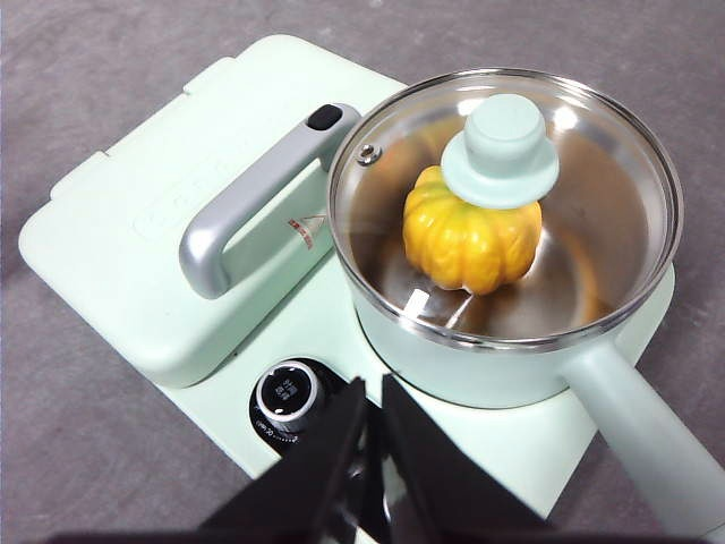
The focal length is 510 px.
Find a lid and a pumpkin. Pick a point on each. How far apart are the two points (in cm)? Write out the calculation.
Lid: pixel (613, 206), depth ≈ 25.2 cm
Pumpkin: pixel (471, 248), depth ≈ 27.2 cm
Difference across the image ≈ 6.8 cm
Depth difference = 27.2 - 25.2 = 2.0 cm
Distance = √(difference across the image² + depth difference²) = √(6.8² + 2.0²) = 7.1 cm
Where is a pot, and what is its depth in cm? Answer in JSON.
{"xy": [506, 348], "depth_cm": 20.0}
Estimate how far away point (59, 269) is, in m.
0.309
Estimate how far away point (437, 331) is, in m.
0.206
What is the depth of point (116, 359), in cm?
37.2
